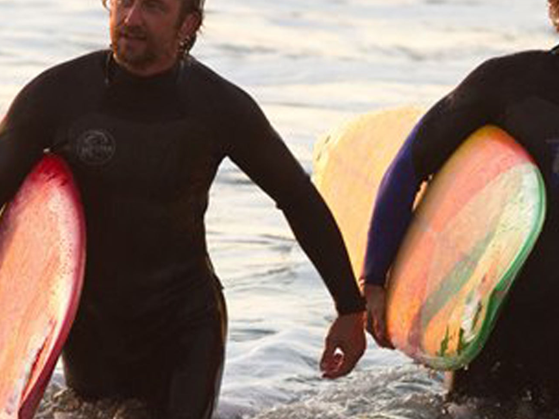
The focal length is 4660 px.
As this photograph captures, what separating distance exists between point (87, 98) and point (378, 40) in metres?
17.2

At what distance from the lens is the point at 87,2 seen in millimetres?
32005

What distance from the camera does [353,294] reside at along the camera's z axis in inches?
537

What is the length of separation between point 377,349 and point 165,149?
465cm

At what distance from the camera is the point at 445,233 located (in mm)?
14239

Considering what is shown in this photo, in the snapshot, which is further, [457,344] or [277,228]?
[277,228]

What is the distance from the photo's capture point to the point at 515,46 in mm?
29721

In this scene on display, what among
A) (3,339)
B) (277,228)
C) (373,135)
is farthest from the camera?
(277,228)

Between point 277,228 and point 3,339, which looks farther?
point 277,228

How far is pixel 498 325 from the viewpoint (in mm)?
14200

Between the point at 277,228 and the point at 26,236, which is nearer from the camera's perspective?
the point at 26,236

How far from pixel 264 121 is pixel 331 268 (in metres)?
0.50

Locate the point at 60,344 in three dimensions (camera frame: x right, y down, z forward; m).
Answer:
(-0.59, 0.36, 12.58)

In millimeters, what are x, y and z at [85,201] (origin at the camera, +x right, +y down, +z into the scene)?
(-548, -23, 13184)

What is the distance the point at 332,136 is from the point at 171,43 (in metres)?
2.79

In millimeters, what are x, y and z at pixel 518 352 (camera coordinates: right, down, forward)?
(730, 437, 14247)

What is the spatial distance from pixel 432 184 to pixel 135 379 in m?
1.30

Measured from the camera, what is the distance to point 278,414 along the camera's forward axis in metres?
15.2

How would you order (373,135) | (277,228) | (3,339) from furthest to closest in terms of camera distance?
(277,228)
(373,135)
(3,339)

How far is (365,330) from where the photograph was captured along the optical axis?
14000mm

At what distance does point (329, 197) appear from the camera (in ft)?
51.1

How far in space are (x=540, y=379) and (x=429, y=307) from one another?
0.49m

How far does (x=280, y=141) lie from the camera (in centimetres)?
1342
